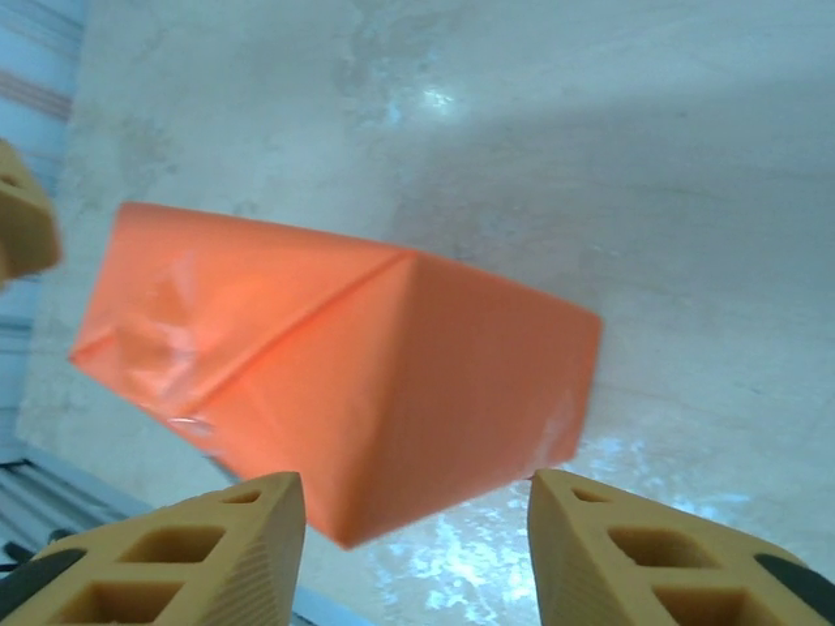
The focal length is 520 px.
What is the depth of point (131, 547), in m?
0.07
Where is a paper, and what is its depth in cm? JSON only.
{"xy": [390, 378], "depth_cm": 11.9}
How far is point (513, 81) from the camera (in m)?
0.28
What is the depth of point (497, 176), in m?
0.28
